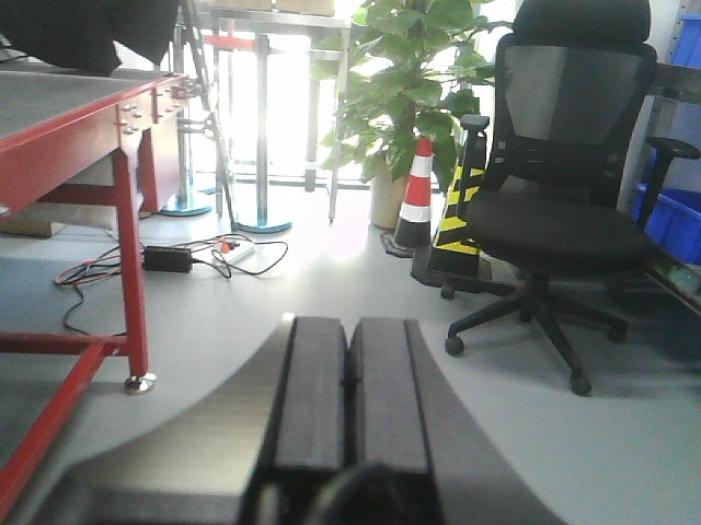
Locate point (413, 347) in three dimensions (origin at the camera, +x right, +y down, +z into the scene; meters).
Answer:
(0.014, 0.021, 0.104)

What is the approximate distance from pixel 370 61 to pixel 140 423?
5.993 ft

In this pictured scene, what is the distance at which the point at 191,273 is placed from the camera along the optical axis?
2.072 m

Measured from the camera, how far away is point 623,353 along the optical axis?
5.691ft

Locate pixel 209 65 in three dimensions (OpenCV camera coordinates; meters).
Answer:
(-0.561, -0.749, 2.380)

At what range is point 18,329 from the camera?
165.8 centimetres

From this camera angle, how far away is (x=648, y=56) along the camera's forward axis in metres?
1.684

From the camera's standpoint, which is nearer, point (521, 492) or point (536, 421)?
point (521, 492)

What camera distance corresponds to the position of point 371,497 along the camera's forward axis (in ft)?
0.235

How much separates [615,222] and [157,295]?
1.488m

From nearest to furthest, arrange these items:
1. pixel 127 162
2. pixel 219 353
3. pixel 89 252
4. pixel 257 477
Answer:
pixel 257 477 → pixel 127 162 → pixel 219 353 → pixel 89 252

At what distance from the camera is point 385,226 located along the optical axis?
2.592m

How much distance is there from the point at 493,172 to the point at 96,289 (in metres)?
1.433

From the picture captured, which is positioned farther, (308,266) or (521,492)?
(308,266)

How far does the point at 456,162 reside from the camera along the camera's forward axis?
221.6 cm

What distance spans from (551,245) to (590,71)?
675mm

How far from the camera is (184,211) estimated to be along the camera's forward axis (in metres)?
2.606

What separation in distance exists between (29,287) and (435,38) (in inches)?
70.98

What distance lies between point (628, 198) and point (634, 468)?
39.82 inches

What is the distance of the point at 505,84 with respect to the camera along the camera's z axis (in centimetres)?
178.0

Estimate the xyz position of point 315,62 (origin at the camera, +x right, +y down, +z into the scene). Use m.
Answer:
(-0.102, -0.802, 2.513)

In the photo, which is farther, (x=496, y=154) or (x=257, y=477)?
(x=496, y=154)

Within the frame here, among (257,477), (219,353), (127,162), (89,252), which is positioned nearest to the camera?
(257,477)
